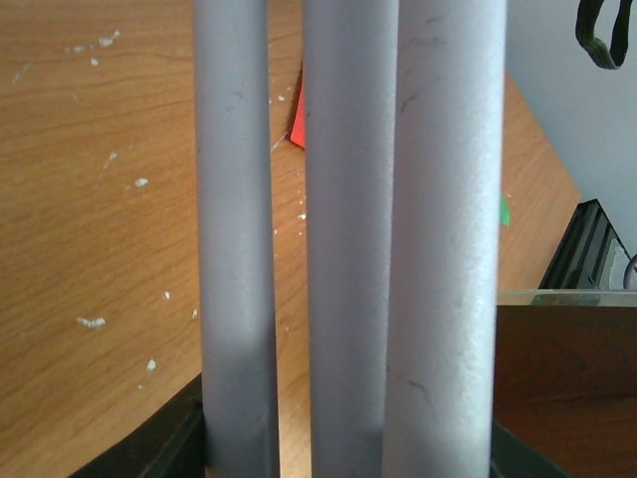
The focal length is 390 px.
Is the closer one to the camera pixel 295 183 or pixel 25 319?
pixel 25 319

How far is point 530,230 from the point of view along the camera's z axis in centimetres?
45.3

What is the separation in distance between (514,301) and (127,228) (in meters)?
0.19

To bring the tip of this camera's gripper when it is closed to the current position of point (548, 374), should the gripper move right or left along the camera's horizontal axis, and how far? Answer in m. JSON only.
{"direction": "right", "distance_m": 0.105}

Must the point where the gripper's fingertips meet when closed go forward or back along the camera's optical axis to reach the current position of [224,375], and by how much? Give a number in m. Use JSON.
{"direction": "back", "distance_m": 0.027}

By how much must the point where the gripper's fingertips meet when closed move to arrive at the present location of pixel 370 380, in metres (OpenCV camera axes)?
(0.007, -0.014, -0.038)

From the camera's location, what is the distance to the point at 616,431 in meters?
0.16

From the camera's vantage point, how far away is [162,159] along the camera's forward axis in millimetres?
212

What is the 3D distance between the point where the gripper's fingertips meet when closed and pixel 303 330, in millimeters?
135

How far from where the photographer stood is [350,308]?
0.184ft

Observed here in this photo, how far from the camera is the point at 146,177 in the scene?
203 millimetres

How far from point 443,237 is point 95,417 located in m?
0.17

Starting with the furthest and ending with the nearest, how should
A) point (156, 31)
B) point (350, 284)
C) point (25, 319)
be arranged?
point (156, 31)
point (25, 319)
point (350, 284)

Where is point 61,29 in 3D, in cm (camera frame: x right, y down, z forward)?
(-13.3, -11.0, 20.1)

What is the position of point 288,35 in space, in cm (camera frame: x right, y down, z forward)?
(-2.2, -16.3, 30.9)

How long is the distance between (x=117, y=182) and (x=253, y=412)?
6.42 inches

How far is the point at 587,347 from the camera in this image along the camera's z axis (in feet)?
0.55

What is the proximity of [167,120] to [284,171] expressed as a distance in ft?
0.26

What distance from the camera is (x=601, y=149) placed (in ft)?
1.94

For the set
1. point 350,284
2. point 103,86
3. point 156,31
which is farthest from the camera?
point 156,31

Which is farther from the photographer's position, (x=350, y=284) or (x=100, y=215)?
(x=100, y=215)

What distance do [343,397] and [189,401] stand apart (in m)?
0.03

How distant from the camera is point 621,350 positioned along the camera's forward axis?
0.525ft

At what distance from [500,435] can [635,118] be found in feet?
2.26

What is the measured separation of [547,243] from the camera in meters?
0.47

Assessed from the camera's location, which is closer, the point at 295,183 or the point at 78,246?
the point at 78,246

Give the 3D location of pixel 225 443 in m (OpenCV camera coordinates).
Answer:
(-0.016, 0.036, 0.069)
